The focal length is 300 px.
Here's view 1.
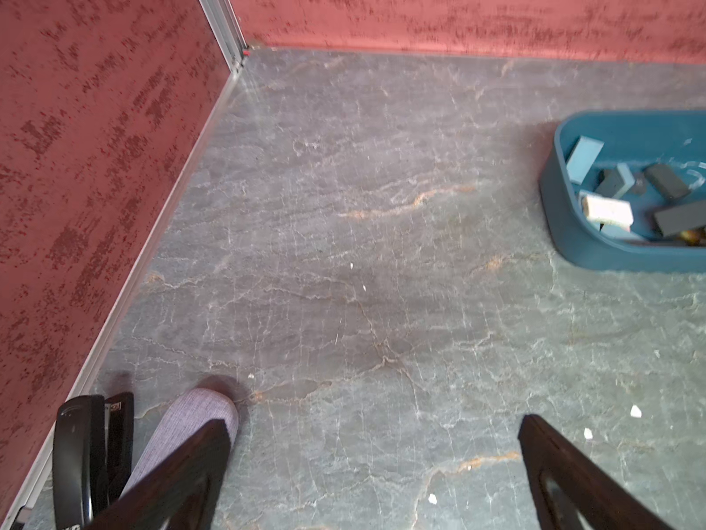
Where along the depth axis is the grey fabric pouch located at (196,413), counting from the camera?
About 25.5 centimetres from the camera.
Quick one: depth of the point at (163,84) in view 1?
Roughly 43.7 centimetres.
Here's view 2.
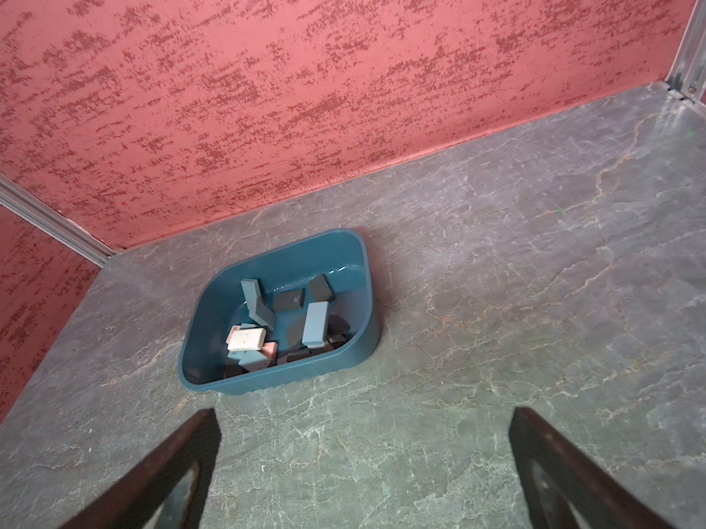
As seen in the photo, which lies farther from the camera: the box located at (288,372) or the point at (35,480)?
The farther one is the point at (35,480).
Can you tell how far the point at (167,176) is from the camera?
Roughly 60.1 centimetres from the viewpoint.
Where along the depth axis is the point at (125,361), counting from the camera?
The point at (125,361) sits about 50.0 centimetres away.
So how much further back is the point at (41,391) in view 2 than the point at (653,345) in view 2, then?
Around 28.4 centimetres deeper.
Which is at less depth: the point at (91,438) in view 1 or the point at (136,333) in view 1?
It's the point at (91,438) in view 1.
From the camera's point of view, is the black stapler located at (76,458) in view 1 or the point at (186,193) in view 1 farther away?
the point at (186,193) in view 1
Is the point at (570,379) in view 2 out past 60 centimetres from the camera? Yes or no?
No.
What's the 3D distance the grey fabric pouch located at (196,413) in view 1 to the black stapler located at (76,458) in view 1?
They're about 8.6 centimetres apart.
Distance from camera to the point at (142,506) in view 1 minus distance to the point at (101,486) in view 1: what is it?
I'd say -18.0 centimetres.
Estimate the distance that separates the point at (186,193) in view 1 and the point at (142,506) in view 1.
Estimated: 39.9 centimetres.
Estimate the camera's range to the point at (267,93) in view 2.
About 47.2 centimetres from the camera.
